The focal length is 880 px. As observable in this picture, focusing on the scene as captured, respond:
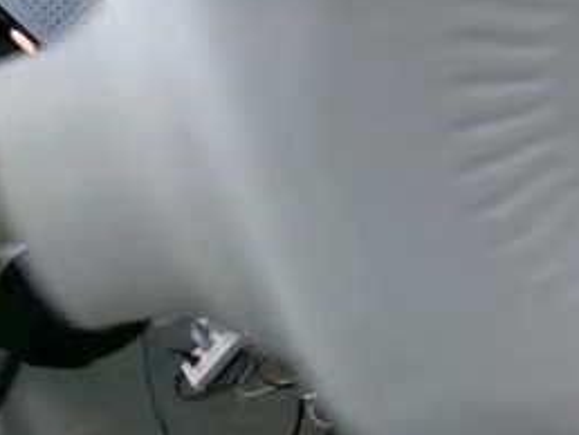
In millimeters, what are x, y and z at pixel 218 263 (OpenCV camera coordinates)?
(-4, 3, 55)

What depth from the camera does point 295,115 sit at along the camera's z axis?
50mm

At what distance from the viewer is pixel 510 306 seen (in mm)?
51

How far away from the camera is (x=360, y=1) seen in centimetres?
4.9

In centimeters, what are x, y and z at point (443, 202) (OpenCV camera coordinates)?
(0.9, -0.1, 5.1)

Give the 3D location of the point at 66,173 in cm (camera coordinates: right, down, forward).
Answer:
(-1.4, -0.3, 5.8)

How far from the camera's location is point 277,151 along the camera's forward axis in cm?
5.0

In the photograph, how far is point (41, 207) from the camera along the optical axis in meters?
0.059

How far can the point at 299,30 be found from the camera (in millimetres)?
49

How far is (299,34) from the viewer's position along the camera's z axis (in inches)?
1.93

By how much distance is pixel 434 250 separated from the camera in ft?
0.167

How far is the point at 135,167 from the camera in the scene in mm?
57
